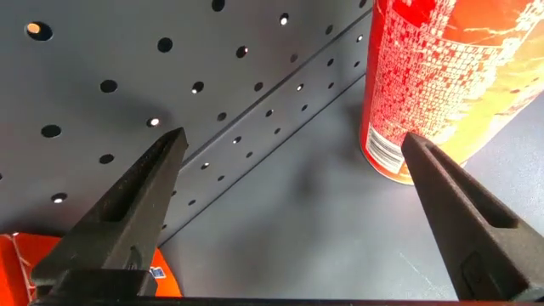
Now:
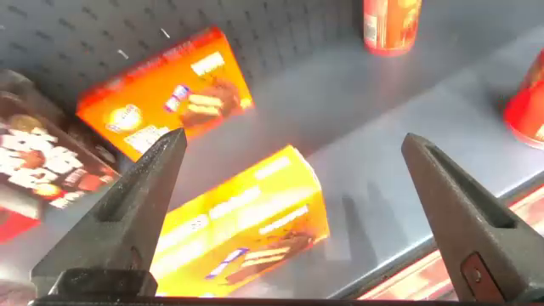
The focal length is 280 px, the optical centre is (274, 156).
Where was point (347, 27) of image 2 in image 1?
[344, 81]
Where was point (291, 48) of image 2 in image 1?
[242, 153]
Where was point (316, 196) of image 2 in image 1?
out of view
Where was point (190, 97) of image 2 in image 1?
out of view
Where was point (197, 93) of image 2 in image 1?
out of view
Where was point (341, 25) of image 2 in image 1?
[334, 84]
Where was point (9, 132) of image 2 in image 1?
out of view
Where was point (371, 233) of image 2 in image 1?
out of view
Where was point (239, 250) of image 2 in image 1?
out of view
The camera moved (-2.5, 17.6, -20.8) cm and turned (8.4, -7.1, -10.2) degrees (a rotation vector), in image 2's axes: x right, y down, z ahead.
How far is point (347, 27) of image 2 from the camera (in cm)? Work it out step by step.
Match in image 1: (344, 81)
Lens distortion: small
With the camera's turn undone = (344, 81) rotated by (-8.4, 7.1, 10.2) degrees = (389, 138)
Shift in y = 138 - 27 = 111 px
Pixels from centre = 138 - 156 = -18 px
Depth = (focal length * move down - pixels from centre * move ahead) / shift = (280 * 17.6 - (-18) * (-20.8)) / 111 = (4928 - 374.4) / 111 = 4553.6 / 111 = 41.0 cm
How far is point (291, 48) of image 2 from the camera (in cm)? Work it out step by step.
Match in image 1: (242, 153)
Lens distortion: small
With the camera's turn undone = (242, 153) rotated by (-8.4, 7.1, 10.2) degrees = (274, 191)
Shift in y = 191 - 48 = 143 px
Pixels from centre = 191 - 156 = 35 px
Depth = (focal length * move down - pixels from centre * move ahead) / shift = (280 * 17.6 - 35 * (-20.8)) / 143 = (4928 - (-728)) / 143 = 5656 / 143 = 39.6 cm
